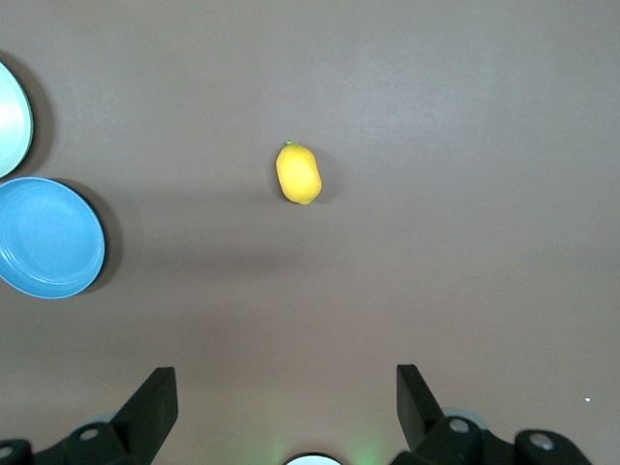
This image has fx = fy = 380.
What distance along the pointing axis separates the jaws from the lemon?
=> It's 36.0 cm.
